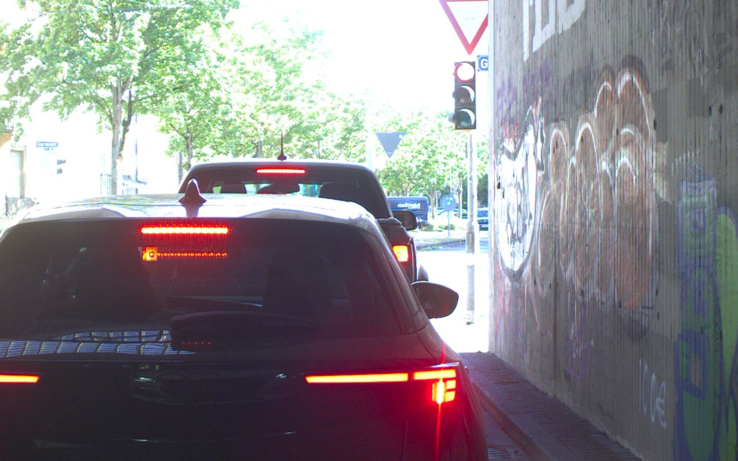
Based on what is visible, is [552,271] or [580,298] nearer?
[580,298]

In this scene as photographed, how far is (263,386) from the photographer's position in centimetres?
433

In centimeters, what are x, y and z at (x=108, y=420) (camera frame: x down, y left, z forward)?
(50, 69, 435)

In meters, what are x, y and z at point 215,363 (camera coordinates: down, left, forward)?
(0.35, 0.41, 4.39)

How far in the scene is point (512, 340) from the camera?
1524 centimetres

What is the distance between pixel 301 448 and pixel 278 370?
213 millimetres

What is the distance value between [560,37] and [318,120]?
66.1 meters

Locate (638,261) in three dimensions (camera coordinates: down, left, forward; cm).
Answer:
(18, -154, 945)

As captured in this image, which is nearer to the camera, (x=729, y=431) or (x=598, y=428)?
(x=729, y=431)

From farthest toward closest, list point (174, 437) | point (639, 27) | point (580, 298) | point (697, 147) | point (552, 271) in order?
point (552, 271)
point (580, 298)
point (639, 27)
point (697, 147)
point (174, 437)

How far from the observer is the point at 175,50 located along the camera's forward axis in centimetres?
5994

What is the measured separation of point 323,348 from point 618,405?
5.81m

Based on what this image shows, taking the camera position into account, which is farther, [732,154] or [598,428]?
[598,428]

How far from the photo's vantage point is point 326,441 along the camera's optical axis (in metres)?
4.30

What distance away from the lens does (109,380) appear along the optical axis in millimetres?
4309

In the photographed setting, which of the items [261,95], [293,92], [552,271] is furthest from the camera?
[293,92]

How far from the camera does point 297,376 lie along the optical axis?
14.1 ft

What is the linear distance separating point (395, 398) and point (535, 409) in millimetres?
7393

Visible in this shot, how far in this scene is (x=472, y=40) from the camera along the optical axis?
19300 millimetres

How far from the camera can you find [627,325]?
32.1ft

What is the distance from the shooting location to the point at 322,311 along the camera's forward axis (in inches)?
179

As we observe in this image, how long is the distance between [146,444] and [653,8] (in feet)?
17.7

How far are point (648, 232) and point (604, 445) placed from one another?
4.67ft
